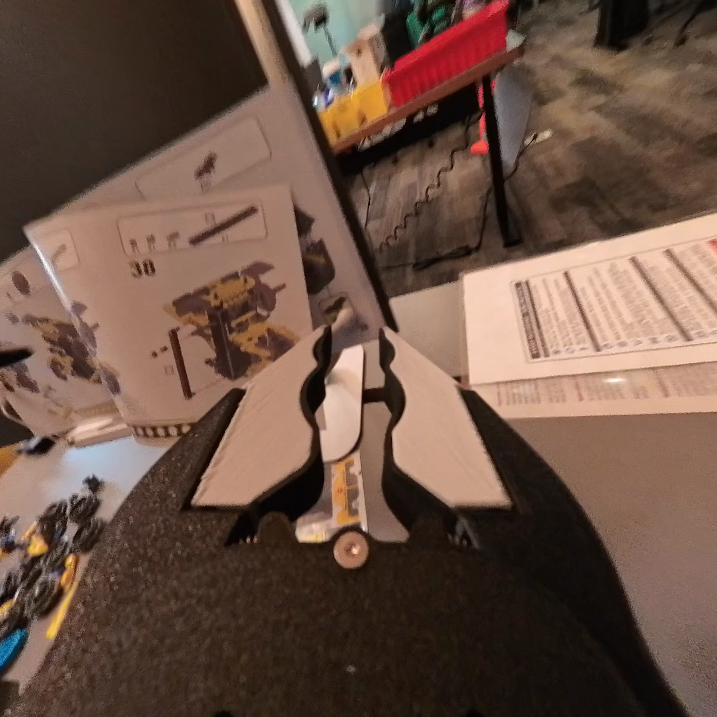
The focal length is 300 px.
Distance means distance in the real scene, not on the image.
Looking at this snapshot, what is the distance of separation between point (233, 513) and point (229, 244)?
133 millimetres

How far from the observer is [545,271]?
0.35 metres

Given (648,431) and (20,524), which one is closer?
(648,431)

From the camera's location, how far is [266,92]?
132mm

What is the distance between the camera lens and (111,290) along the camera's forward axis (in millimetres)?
160

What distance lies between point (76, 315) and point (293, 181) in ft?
0.46

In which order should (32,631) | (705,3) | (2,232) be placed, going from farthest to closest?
(705,3)
(32,631)
(2,232)

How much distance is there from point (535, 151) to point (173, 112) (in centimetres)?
268.1

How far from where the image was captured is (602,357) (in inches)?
10.08

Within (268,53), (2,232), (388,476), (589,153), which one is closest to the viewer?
(388,476)

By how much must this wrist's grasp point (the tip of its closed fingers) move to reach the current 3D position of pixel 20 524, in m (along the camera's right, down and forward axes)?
(-0.534, 0.277, 0.322)

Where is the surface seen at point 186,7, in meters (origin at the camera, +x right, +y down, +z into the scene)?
(-0.070, -0.143, 0.123)

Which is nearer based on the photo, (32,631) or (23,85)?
(23,85)

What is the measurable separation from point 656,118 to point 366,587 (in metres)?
2.77

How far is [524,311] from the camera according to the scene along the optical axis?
1.055 feet

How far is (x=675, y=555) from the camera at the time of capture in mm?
168

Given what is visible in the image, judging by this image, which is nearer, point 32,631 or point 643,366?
point 643,366

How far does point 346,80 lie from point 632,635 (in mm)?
1907

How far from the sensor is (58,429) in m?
0.28

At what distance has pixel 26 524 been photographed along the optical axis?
0.47m

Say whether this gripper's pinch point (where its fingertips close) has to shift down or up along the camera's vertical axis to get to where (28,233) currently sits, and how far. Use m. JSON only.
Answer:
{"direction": "up", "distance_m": 0.052}

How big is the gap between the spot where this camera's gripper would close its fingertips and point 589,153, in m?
2.45

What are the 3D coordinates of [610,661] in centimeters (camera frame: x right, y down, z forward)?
(3.4, 4.1, 4.1)

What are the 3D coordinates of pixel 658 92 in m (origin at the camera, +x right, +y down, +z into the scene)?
(1.881, -1.666, 1.883)

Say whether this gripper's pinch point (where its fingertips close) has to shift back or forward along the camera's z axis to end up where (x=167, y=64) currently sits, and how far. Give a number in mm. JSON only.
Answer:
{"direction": "back", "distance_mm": 21}

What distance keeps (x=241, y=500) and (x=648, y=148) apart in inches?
96.16

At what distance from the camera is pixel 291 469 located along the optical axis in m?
0.07
